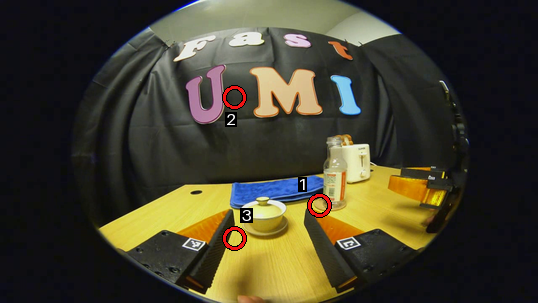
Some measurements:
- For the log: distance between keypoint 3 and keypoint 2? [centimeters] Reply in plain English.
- The straight-line distance between keypoint 3 and keypoint 2 is 62.3 cm.
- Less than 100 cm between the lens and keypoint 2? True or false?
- True.
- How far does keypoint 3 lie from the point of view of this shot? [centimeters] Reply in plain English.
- The estimated depth of keypoint 3 from the camera is 20.6 cm.
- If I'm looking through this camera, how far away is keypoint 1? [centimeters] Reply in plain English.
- The range from the camera to keypoint 1 is 31.4 cm.
